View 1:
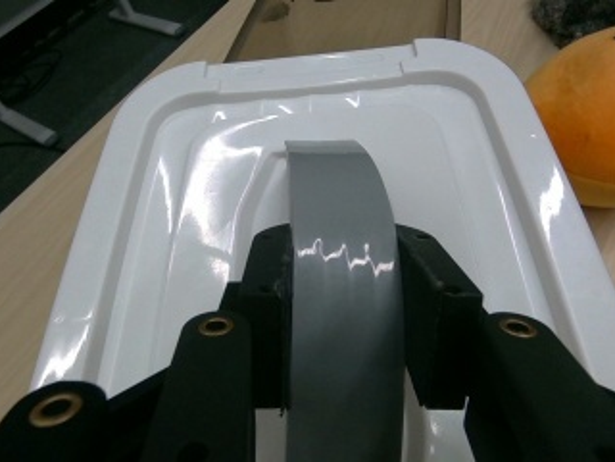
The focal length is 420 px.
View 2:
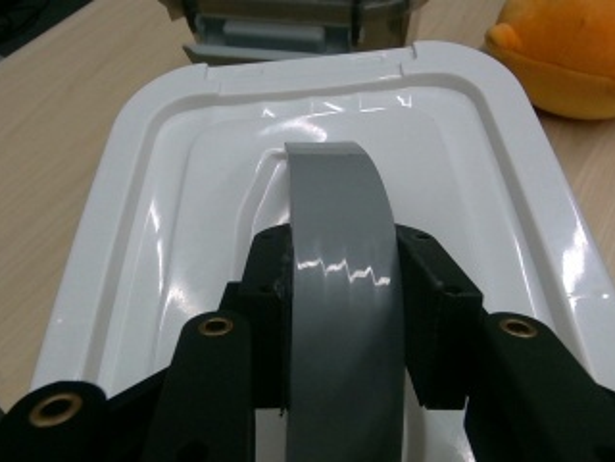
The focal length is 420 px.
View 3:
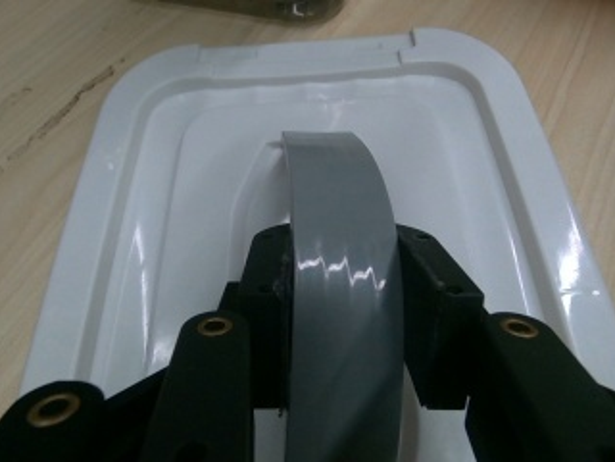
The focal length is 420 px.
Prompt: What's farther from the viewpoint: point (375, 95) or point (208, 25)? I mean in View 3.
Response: point (208, 25)

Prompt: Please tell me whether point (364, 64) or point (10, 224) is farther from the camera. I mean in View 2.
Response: point (10, 224)

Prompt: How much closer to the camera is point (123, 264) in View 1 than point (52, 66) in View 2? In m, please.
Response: 0.246

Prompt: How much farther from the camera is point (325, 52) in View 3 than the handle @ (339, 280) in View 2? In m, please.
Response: 0.100

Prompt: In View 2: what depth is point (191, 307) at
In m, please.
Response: 0.172

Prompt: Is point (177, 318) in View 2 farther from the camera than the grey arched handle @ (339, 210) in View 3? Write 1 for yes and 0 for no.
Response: 1

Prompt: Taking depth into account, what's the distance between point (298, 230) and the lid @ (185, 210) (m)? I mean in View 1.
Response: 0.115

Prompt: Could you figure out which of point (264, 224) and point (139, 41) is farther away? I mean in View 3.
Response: point (139, 41)

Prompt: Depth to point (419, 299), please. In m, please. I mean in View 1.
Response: 0.081

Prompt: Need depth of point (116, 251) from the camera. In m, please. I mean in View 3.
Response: 0.155

